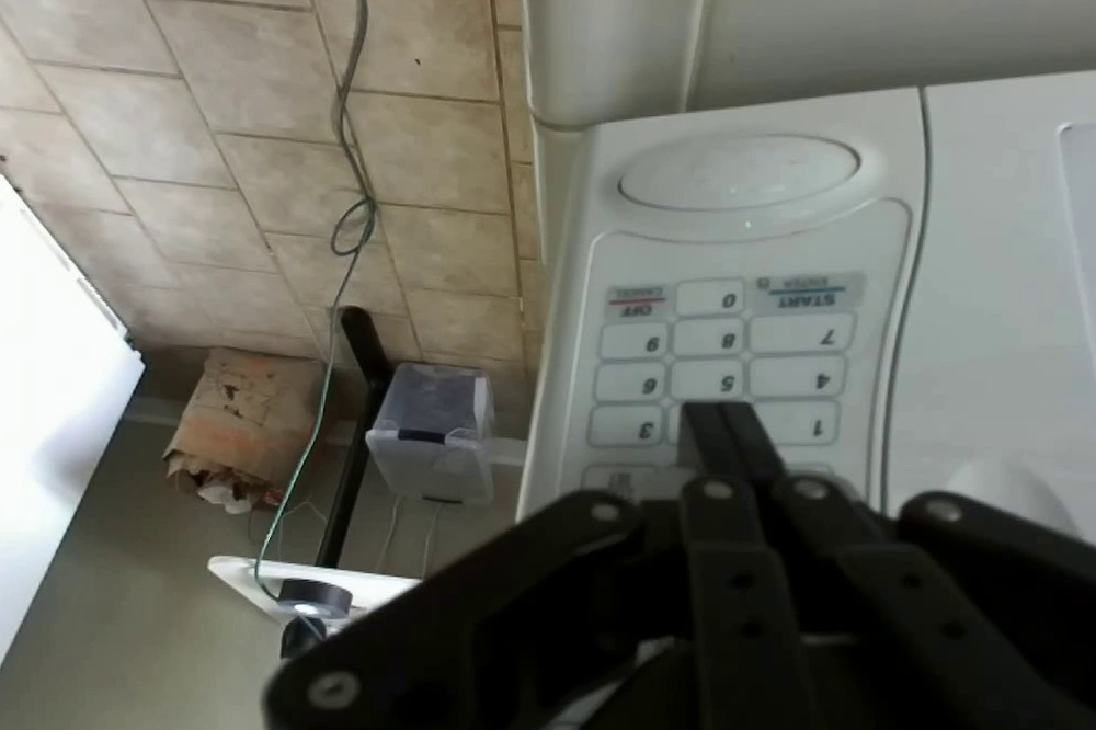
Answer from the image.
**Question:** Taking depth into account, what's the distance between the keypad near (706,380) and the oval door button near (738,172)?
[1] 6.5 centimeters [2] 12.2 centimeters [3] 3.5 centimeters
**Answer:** 1

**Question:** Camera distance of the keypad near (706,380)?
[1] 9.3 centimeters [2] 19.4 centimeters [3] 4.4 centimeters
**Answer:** 2

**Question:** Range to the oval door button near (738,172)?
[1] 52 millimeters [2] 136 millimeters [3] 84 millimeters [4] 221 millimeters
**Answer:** 4

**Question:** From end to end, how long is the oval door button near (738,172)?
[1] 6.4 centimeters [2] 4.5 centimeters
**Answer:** 1

